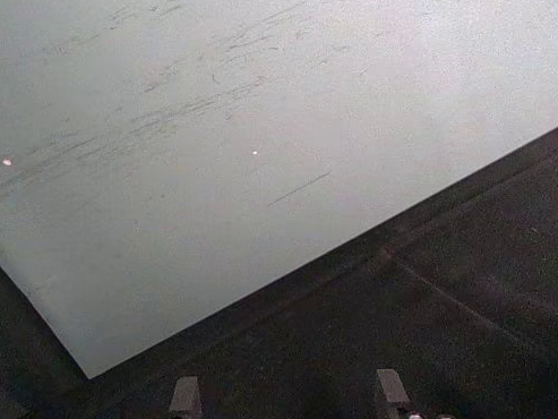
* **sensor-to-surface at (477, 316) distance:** 32.4 centimeters.
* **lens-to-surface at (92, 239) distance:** 66.3 centimeters.
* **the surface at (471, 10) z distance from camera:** 77.2 centimeters.
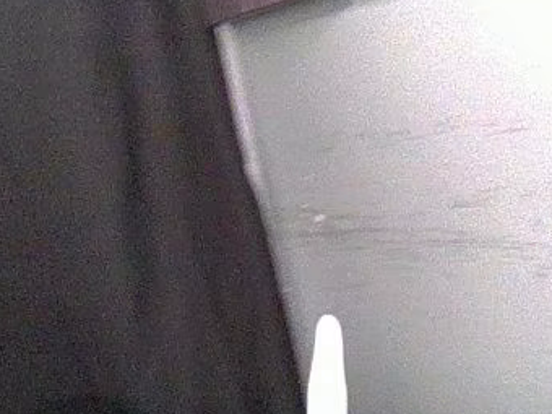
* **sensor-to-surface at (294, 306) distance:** 98.8 centimeters.
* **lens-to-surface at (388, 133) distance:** 80.2 centimeters.
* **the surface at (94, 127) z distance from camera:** 87.2 centimeters.
